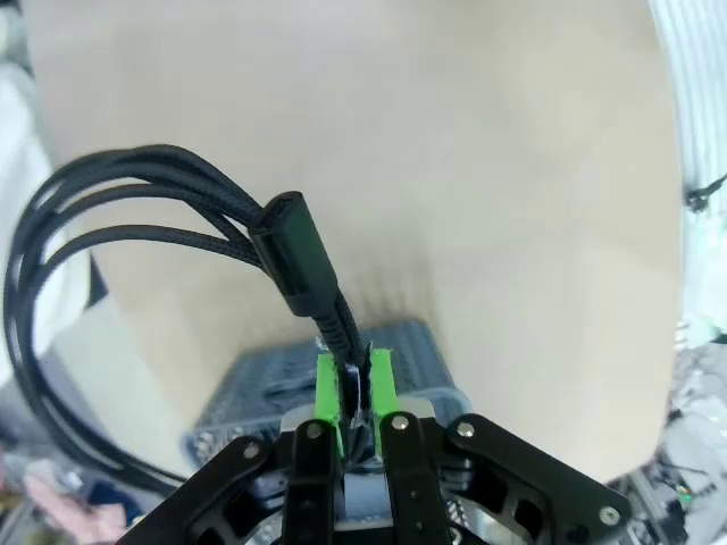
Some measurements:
point [266, 281] z distance from camera (cm): 36.5
greater camera distance (point [325, 206], point [145, 413]): point [145, 413]
depth reading for point [286, 174] (cm): 32.9
point [299, 267] distance to camera (cm): 10.8
depth reading for point [426, 518] (cm): 7.3
